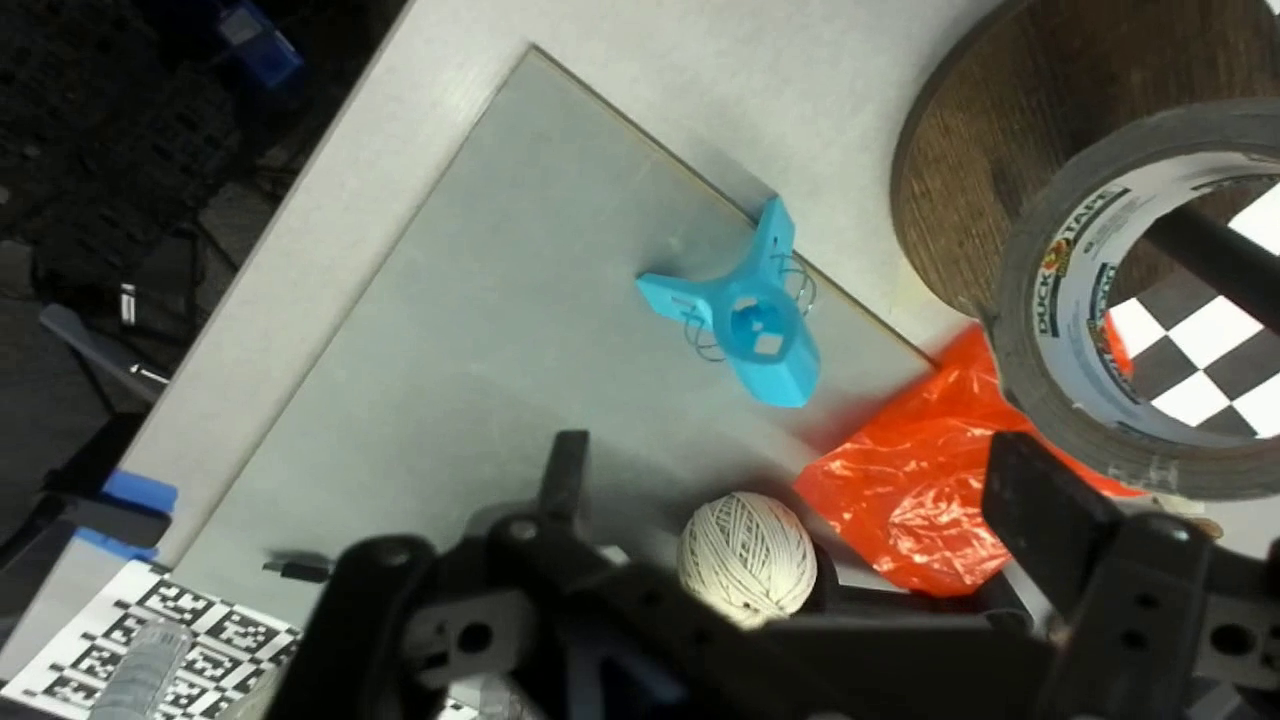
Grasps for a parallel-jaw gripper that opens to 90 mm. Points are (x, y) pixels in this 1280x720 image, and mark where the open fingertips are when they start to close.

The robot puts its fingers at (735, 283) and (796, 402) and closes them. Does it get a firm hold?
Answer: Yes

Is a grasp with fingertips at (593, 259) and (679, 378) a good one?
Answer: No

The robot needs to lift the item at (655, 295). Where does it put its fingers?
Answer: [[703, 367], [832, 328]]

